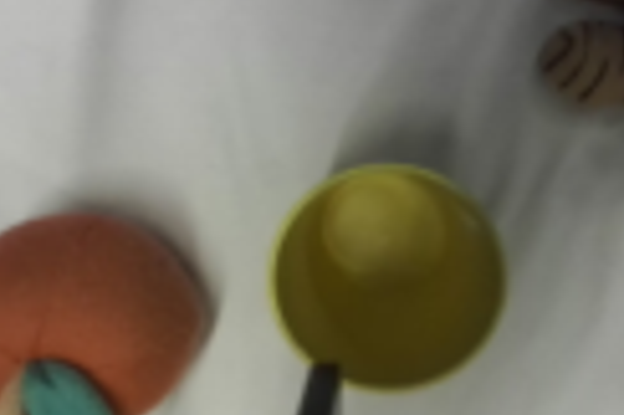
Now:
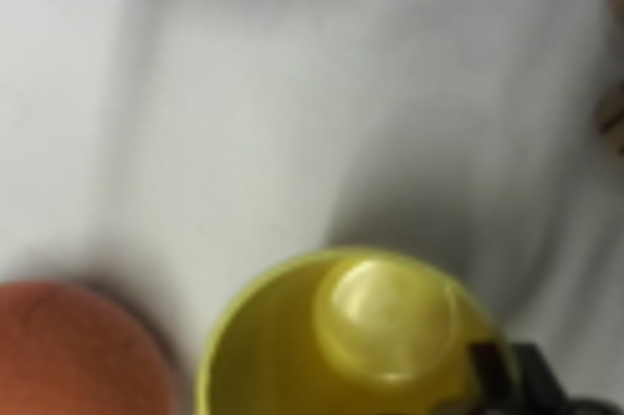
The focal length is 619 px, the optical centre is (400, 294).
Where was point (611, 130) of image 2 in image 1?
[552, 69]
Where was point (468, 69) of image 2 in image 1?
[435, 20]
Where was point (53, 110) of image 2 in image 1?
[77, 64]
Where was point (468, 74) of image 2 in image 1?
[435, 25]
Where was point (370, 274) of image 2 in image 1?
[362, 195]
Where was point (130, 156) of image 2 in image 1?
[148, 103]
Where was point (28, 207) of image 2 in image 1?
[57, 152]
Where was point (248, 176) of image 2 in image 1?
[252, 118]
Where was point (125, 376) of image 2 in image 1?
[164, 287]
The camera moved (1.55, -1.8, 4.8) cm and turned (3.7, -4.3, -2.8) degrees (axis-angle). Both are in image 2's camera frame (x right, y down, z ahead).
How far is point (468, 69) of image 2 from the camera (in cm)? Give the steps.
Match in image 1: (435, 20)
Lens distortion: small
Without the rotation = (435, 20) rotated by (-3.7, 4.3, 2.8) degrees = (493, 68)
Parallax in x = 493 − 468 = 25 px
Pixels from centre = 493 − 400 = 93 px
Depth = (focal length × move right − pixels from centre × move ahead) / parallax = (619 × 1.55 − 93 × 4.8) / 25 = (959.45 − 446.4) / 25 = 513.05 / 25 = 20.5 cm
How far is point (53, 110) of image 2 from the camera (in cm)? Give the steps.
Match in image 1: (77, 64)
Lens distortion: small
Without the rotation = (77, 64) rotated by (-3.7, 4.3, 2.8) degrees = (150, 102)
Parallax in x = 150 − 53 = 97 px
Pixels from centre = 150 − 400 = -250 px
Depth = (focal length × move right − pixels from centre × move ahead) / parallax = (619 × 1.55 − (-250) × 4.8) / 97 = (959.45 − (-1200)) / 97 = 2159.45 / 97 = 22.3 cm
